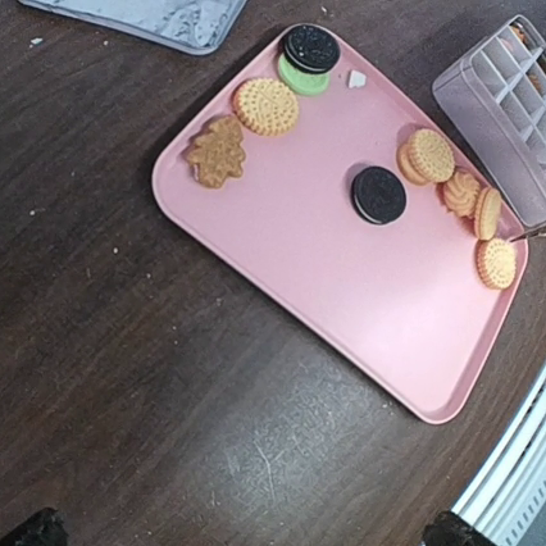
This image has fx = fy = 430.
In the camera view, which side of the black cookie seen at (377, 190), left or right, faces toward the gripper? left
Suppose the picture is rotated 270 degrees counterclockwise. Is the black cookie then in the top or bottom half? bottom
Would the centre of the photo get closer to the tray seen at (394, 292) if the tray seen at (394, 292) were nudged slightly leftward? yes
